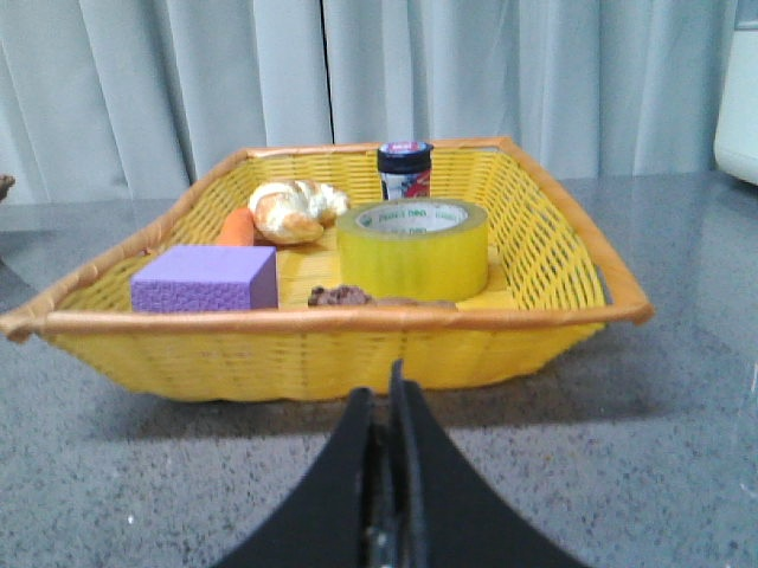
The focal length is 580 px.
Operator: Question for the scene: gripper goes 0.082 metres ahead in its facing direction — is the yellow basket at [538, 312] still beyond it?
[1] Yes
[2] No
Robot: 1
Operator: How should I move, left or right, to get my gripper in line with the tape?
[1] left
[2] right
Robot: 2
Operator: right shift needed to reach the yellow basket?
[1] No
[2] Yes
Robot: 2
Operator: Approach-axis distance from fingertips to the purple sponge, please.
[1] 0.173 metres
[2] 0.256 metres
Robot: 1
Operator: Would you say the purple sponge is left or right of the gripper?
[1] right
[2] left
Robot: 2
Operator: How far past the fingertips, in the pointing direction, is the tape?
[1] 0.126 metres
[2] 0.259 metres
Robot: 2
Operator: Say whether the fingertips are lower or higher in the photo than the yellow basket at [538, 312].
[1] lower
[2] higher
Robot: 1
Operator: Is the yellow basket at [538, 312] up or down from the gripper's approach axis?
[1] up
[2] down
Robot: 2
